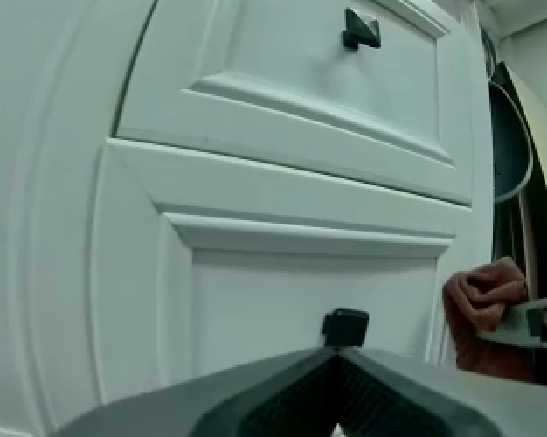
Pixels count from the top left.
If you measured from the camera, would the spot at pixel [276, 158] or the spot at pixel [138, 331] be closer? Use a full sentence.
In the depth comparison of the spot at pixel [276, 158] and the spot at pixel [138, 331], the closer one is the spot at pixel [138, 331].
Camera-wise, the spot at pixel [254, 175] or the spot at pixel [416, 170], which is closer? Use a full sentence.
Comparing how far the spot at pixel [254, 175] and the spot at pixel [416, 170] are from the camera, the nearer is the spot at pixel [254, 175].
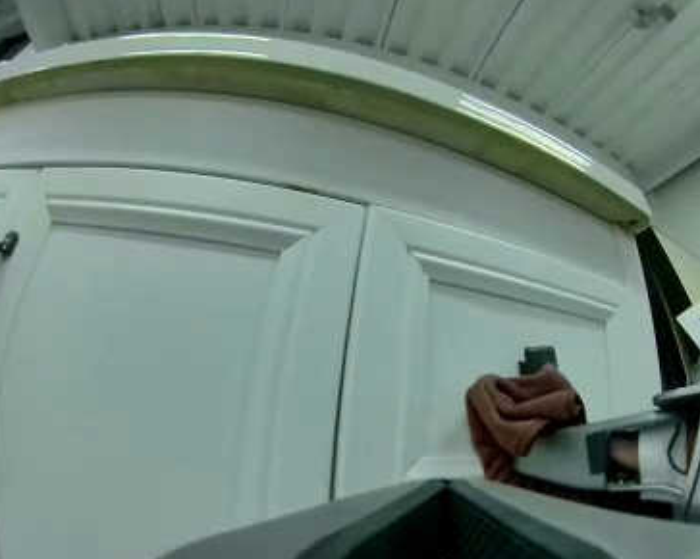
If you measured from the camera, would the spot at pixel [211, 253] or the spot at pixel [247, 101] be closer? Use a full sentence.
In the depth comparison of the spot at pixel [211, 253] and the spot at pixel [247, 101], the closer one is the spot at pixel [211, 253].
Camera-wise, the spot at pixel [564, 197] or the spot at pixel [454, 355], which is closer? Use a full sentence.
Comparing how far the spot at pixel [564, 197] and the spot at pixel [454, 355] are from the camera, the nearer is the spot at pixel [454, 355].
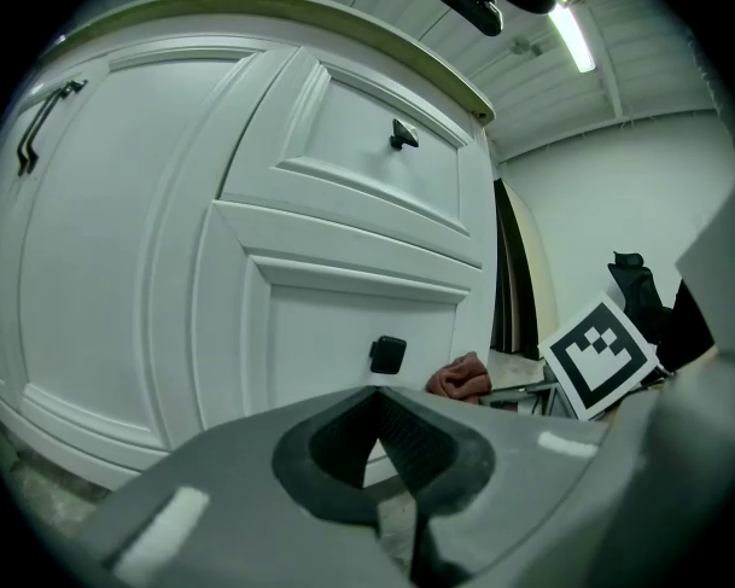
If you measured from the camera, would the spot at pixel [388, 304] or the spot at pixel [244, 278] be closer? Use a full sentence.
In the depth comparison of the spot at pixel [388, 304] and the spot at pixel [244, 278], the closer one is the spot at pixel [244, 278].
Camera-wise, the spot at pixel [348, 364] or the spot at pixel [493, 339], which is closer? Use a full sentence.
Comparing how far the spot at pixel [348, 364] and the spot at pixel [493, 339] are from the camera, the nearer is the spot at pixel [348, 364].
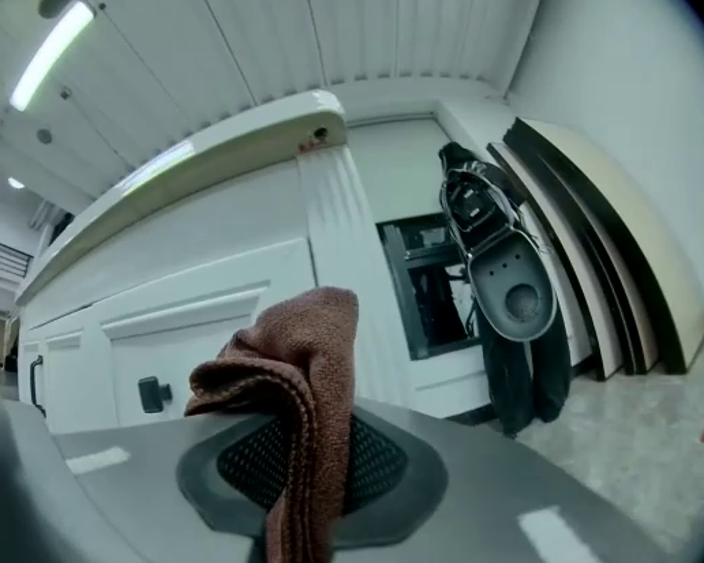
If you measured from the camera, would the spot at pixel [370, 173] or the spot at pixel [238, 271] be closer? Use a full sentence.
In the depth comparison of the spot at pixel [370, 173] and the spot at pixel [238, 271], the closer one is the spot at pixel [238, 271].
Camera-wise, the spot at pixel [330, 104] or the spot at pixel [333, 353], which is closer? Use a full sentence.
Comparing how far the spot at pixel [330, 104] and the spot at pixel [333, 353] are from the camera, the nearer is the spot at pixel [333, 353].
